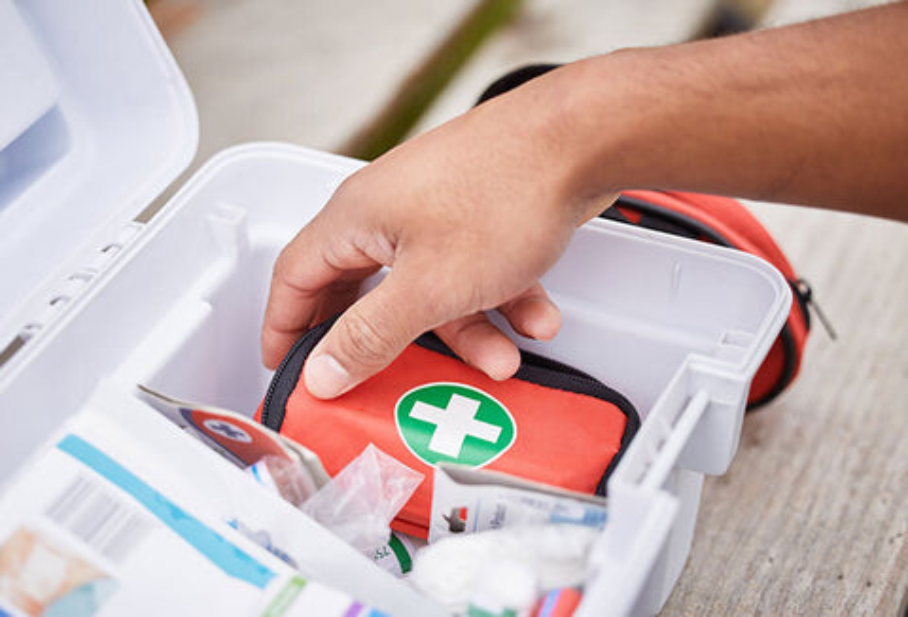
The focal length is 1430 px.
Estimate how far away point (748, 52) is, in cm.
43.5
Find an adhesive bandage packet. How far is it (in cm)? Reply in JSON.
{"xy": [504, 504], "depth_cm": 45.0}
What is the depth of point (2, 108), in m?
0.52
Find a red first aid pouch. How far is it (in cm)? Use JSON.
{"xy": [458, 421], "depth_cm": 50.1}
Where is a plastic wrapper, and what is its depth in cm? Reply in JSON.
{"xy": [364, 498], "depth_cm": 48.1}
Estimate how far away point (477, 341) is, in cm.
51.7
